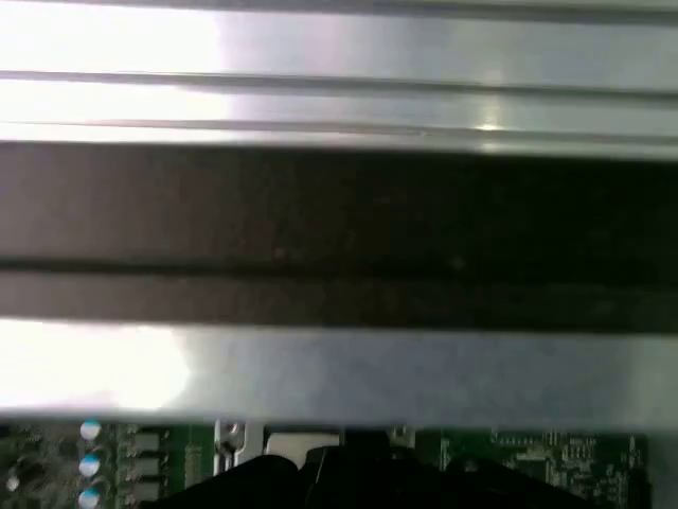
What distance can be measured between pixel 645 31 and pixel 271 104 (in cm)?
18.1

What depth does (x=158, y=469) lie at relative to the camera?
0.172m

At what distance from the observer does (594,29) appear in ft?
0.650

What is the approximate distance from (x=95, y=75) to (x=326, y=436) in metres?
0.196

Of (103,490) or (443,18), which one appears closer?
(103,490)

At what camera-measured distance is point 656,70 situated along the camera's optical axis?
19.9 cm

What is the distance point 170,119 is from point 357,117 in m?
0.090

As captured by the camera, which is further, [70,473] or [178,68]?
[178,68]

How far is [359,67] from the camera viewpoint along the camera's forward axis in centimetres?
19.9

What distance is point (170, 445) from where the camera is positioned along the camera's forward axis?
17.7cm

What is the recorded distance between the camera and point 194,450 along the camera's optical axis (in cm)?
17.7

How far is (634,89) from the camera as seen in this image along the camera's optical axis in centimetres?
20.0

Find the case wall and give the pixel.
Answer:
(340, 360)

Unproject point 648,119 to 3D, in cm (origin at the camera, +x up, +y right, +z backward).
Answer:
(6.8, 15.1, -20.1)

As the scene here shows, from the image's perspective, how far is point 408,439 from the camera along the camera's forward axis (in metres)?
0.175

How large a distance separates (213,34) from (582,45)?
176 mm

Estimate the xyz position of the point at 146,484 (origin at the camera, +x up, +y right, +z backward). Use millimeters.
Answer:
(-93, -79, -173)

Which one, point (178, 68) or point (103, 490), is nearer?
point (103, 490)
